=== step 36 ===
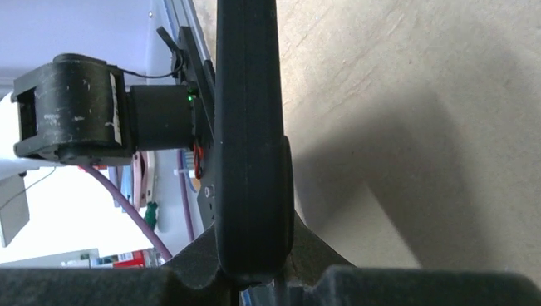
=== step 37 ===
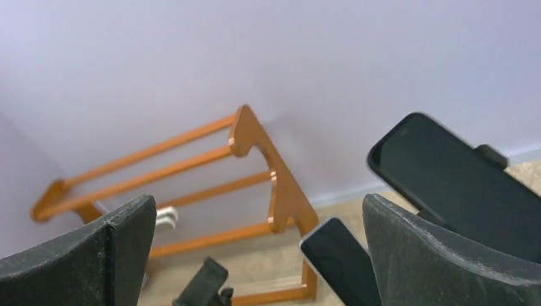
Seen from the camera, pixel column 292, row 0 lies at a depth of 0.53 m.
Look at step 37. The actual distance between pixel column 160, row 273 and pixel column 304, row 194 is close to 0.41 m.
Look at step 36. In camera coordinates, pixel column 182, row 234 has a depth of 0.52 m.
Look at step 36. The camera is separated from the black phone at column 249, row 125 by 0.07 m.
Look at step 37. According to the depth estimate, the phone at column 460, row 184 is 0.30 m from the camera.
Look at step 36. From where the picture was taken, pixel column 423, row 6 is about 0.12 m away.
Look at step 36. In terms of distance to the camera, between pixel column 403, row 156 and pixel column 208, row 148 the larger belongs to pixel column 208, row 148.
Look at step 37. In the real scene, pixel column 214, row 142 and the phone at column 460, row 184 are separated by 0.46 m, point to point.
